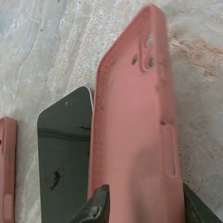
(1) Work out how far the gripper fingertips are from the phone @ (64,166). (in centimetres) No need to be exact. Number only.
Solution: 9
